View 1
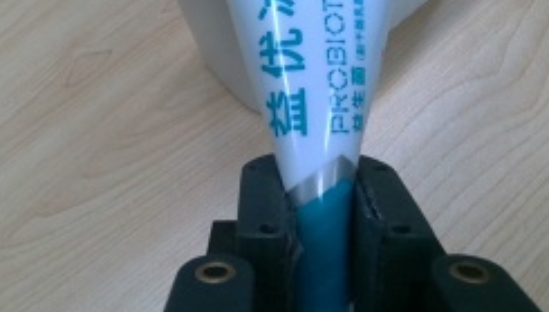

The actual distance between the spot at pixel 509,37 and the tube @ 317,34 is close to 0.21 m.
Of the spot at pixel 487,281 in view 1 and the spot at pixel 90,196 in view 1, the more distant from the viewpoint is the spot at pixel 90,196 in view 1.
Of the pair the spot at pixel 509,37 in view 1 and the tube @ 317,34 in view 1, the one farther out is the spot at pixel 509,37 in view 1.
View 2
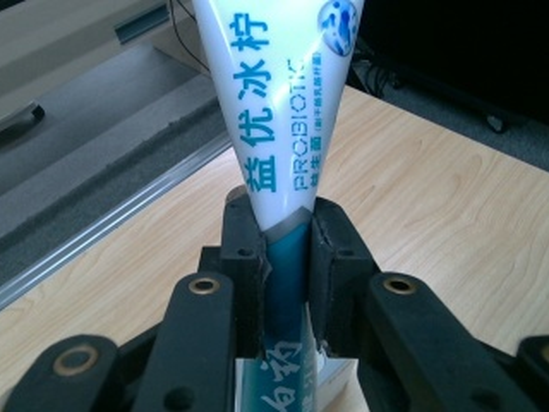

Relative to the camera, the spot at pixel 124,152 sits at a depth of 1.40 m.
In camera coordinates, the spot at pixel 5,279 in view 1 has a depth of 0.24 m.
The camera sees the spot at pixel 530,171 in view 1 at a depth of 0.23 m.
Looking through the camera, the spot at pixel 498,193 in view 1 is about 0.23 m away.
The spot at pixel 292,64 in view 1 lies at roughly 0.09 m from the camera.
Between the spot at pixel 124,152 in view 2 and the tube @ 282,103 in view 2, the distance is 1.46 m.
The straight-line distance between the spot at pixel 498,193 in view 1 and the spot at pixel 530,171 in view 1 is 0.02 m.
